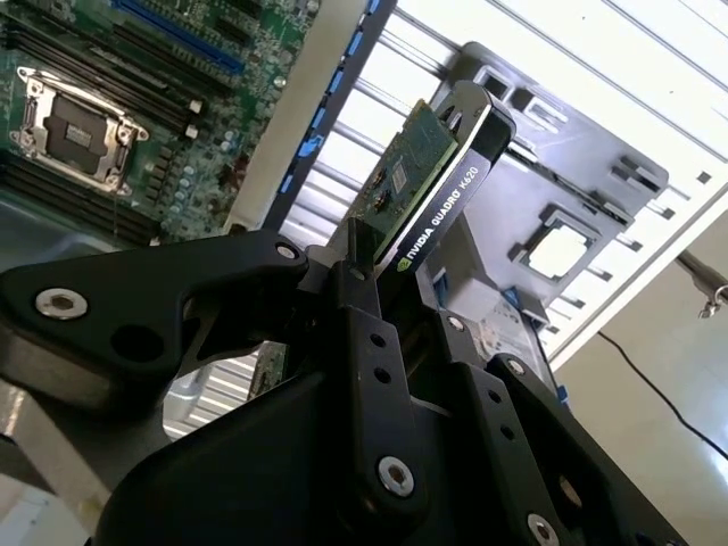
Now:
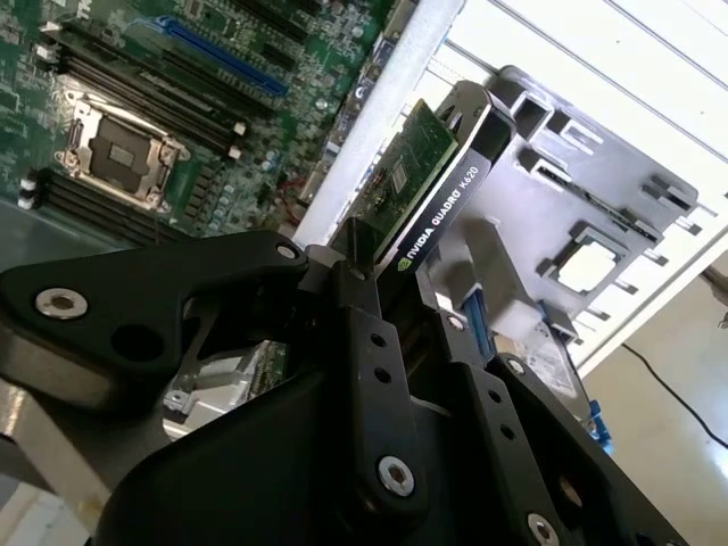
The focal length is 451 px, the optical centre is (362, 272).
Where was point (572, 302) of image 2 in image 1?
[545, 288]
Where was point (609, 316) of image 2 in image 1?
[584, 304]
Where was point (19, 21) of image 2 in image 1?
out of view
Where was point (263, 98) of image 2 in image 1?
[220, 75]
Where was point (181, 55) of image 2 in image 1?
[133, 30]
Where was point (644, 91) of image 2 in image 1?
[611, 69]
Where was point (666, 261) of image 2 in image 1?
[639, 246]
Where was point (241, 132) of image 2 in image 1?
[197, 110]
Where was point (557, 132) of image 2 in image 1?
[521, 110]
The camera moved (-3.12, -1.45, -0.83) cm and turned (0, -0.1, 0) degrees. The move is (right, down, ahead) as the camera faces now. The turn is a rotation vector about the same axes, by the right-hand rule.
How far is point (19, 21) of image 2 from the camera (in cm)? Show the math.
Same point in image 1: out of view, so can't triangulate
Depth by eye: about 32.7 cm
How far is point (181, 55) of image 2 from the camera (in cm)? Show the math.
Same point in image 1: (133, 30)
Lens distortion: small
Without the rotation = (133, 30) rotated by (0, 0.1, 0) degrees = (134, 30)
Shift in x = 134 - 181 = -47 px
Pixels from centre = 134 - 362 = -228 px
Depth = (focal length * move right - pixels from centre * move ahead) / shift = (451 * (-3.12) - (-228) * (-0.83)) / (-47) = (-1407.12 - 189.24) / (-47) = -1596.36 / (-47) = 34.0 cm
